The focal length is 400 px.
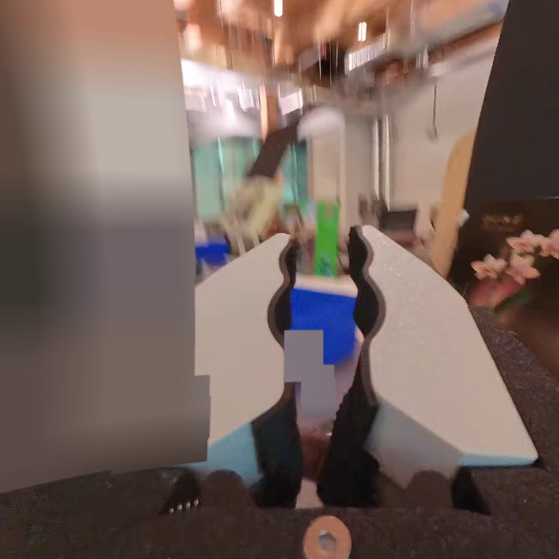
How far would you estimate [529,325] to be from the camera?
371mm

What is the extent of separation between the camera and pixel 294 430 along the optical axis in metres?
0.090

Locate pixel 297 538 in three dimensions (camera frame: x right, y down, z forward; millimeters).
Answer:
(3, 32, 51)

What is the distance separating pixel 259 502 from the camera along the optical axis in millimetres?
202

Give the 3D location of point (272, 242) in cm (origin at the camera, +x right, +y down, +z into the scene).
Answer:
(-0.1, -1.1, 11.9)

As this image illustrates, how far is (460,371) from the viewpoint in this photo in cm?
7.4

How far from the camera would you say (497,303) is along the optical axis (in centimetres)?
40.9

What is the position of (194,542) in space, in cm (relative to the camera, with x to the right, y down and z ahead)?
(-1.0, 3.2, 5.2)

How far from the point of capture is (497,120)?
54.2 cm

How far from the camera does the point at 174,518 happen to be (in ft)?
0.181

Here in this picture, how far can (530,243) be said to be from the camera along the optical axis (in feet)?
1.320

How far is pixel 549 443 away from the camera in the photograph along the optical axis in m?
0.060
